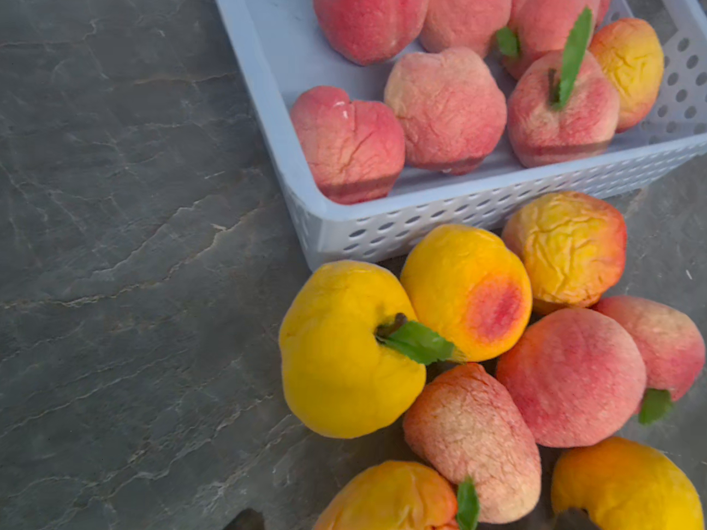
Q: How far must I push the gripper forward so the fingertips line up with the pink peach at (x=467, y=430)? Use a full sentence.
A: For the fingertips to be even with the pink peach at (x=467, y=430), the arm must advance 6.0 cm.
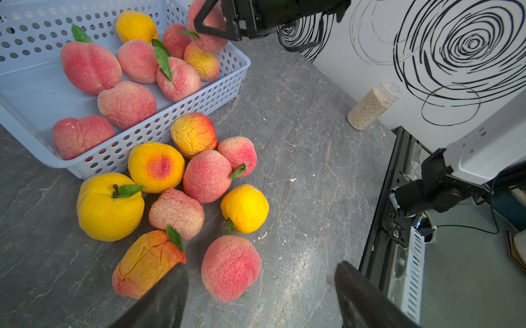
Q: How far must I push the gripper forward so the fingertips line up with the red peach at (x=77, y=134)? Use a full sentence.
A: For the fingertips to be even with the red peach at (x=77, y=134), the arm must advance 15.9 cm.
